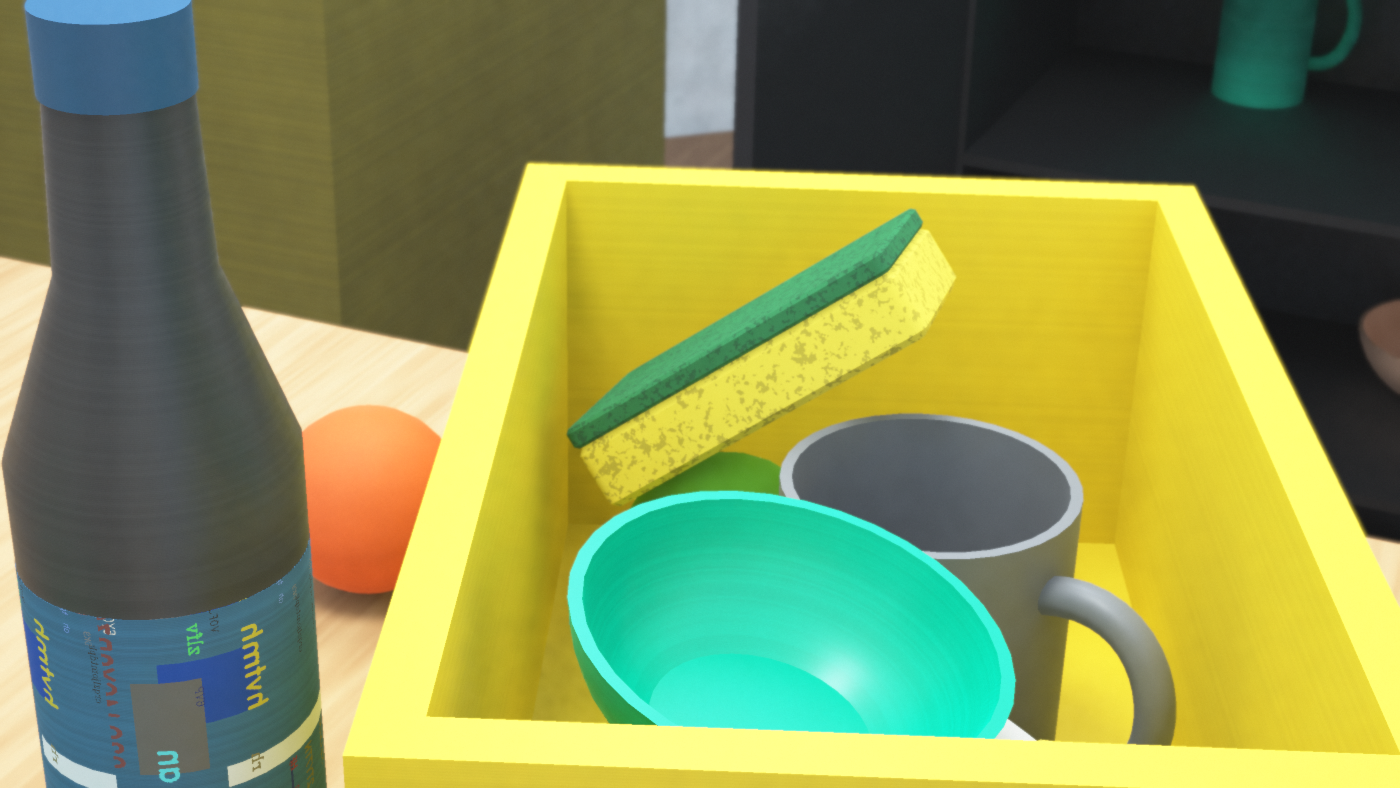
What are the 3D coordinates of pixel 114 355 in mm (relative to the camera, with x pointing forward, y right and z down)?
(404, -111, -7)

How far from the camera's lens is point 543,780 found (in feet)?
1.22

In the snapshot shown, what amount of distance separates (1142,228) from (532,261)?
0.19 meters

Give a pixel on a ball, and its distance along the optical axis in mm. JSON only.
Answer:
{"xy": [365, 493], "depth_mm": 611}

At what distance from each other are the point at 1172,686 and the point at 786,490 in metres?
0.10

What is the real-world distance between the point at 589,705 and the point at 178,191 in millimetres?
237

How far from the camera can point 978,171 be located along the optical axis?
153.0cm

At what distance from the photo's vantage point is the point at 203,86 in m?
1.48

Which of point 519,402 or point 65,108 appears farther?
point 519,402

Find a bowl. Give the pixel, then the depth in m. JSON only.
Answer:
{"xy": [780, 624], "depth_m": 0.478}

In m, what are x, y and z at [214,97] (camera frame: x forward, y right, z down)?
(1.481, -0.339, -0.207)

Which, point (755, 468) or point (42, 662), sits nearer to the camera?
point (42, 662)

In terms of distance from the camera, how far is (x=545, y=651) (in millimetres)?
613

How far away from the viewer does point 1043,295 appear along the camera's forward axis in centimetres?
63.9

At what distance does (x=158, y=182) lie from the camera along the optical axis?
39.6cm

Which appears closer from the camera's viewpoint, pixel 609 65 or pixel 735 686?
pixel 735 686

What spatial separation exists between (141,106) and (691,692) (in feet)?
0.56

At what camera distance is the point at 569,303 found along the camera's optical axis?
25.42 inches

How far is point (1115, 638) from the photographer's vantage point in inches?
19.56
